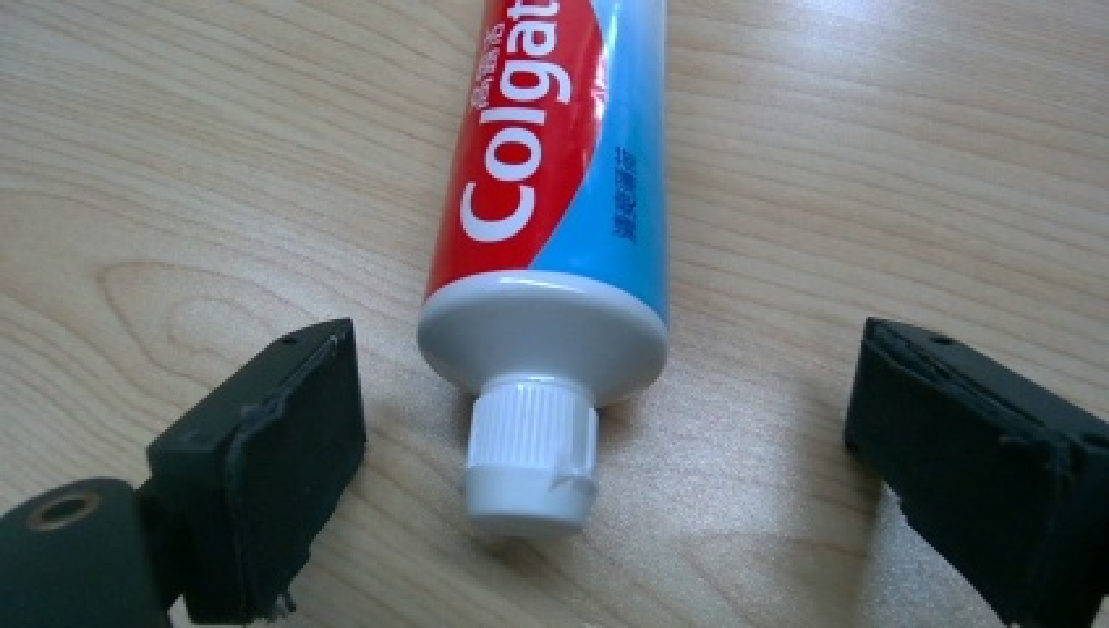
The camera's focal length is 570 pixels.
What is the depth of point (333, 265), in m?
0.118
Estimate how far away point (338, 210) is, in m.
0.125
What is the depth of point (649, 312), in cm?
7.8
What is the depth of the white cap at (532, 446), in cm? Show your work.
True size ≈ 1.9 cm
Edges: (532, 383), (532, 535)
Size in pixels = 535 - 383 = 152 px
Distance from the camera = focal length × true size / size in pixels = 570 × 1.9 / 152 = 7.1 cm
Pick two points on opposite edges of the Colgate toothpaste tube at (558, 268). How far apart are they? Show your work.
True size ≈ 3.4 cm
Edges: (432, 268), (665, 268)
Size in pixels = 665 - 432 = 233 px
